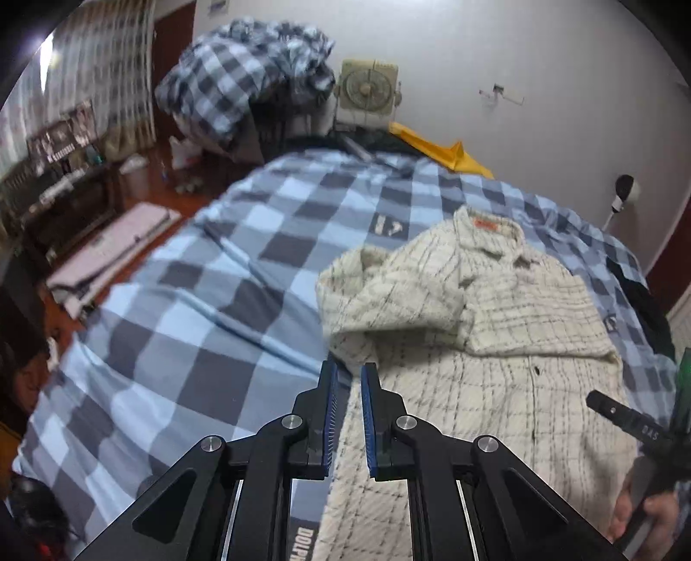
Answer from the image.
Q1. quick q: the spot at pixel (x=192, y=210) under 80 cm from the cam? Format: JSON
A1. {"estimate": false}

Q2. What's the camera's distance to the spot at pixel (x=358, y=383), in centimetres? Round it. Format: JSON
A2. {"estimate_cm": 26}

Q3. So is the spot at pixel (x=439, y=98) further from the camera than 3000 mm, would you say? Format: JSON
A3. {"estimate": false}

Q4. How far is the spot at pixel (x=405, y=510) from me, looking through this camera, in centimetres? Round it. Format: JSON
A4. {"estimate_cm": 18}

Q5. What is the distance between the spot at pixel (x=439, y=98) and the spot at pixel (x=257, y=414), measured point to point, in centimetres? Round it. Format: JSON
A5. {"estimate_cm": 197}

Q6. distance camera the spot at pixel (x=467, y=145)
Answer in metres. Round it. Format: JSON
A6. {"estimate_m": 1.52}

